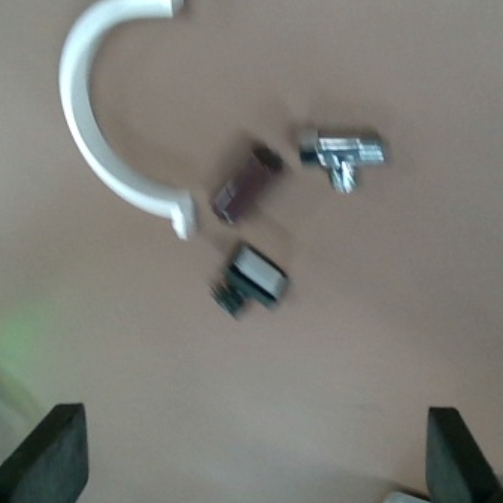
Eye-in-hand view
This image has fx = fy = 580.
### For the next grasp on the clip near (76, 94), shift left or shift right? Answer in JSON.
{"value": "left"}

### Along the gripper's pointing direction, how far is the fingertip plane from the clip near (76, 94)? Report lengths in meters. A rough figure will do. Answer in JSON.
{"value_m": 0.28}

